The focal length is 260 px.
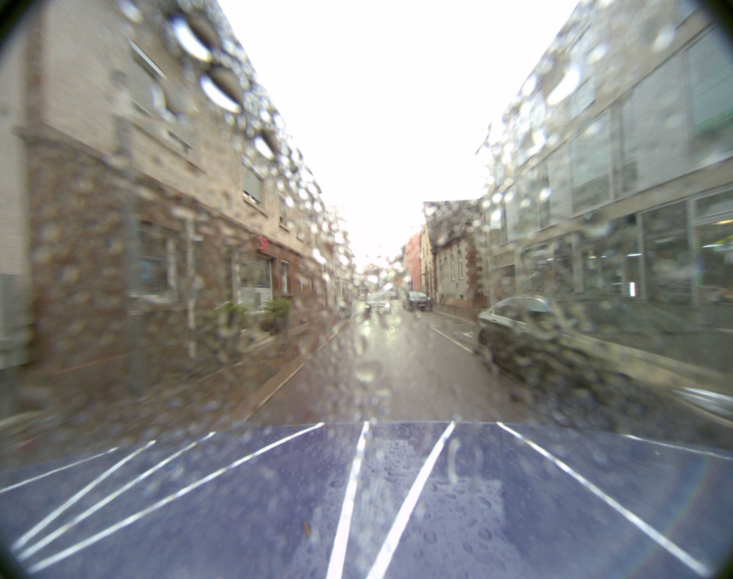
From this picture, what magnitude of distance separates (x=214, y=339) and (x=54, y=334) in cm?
228

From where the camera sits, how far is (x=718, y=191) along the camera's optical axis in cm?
485

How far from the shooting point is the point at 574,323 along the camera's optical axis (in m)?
4.94

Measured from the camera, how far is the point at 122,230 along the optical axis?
136 inches

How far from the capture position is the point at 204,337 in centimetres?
568

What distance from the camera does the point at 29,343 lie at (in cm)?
297

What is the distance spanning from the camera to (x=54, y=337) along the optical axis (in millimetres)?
3075

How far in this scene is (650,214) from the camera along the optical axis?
612 cm

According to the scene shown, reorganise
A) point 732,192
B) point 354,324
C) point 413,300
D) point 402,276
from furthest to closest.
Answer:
point 402,276, point 413,300, point 354,324, point 732,192

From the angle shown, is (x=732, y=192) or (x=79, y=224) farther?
(x=732, y=192)

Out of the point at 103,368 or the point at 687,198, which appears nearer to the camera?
the point at 103,368

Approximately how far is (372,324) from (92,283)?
10.5 metres

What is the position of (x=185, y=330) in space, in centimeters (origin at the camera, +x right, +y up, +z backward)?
(-323, -68, -455)

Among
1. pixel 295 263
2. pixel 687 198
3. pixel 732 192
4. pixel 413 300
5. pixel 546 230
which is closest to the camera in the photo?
pixel 732 192

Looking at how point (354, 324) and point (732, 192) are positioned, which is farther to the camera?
point (354, 324)

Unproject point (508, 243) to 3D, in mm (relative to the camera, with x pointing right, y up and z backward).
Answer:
(7182, 2505, -13157)

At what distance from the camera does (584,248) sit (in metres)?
8.36

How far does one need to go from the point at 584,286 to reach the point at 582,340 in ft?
19.5

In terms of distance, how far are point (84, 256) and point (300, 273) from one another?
33.2 ft

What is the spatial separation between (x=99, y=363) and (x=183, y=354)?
1508mm

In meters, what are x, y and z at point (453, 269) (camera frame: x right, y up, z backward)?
(7.61, 2.08, -22.91)

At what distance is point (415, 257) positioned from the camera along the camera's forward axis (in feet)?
139

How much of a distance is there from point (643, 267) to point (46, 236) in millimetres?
11076
